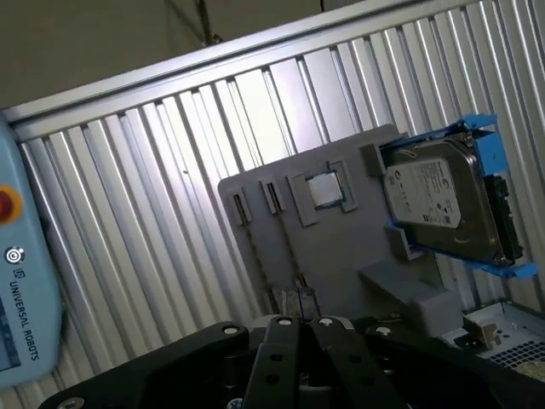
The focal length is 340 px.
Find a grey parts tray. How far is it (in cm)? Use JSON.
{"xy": [312, 204], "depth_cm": 36.1}
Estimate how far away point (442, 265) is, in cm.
39.5
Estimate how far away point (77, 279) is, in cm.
35.5
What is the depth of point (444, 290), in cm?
25.1
